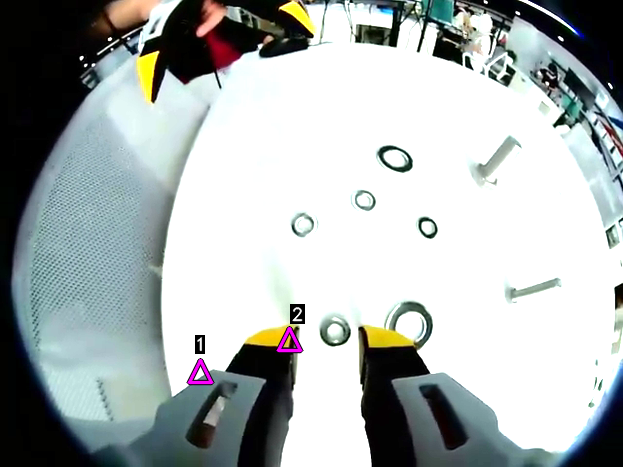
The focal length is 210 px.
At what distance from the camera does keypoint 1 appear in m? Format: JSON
{"value_m": 0.105}
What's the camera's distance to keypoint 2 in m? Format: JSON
{"value_m": 0.087}
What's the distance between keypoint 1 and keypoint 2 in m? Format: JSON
{"value_m": 0.086}
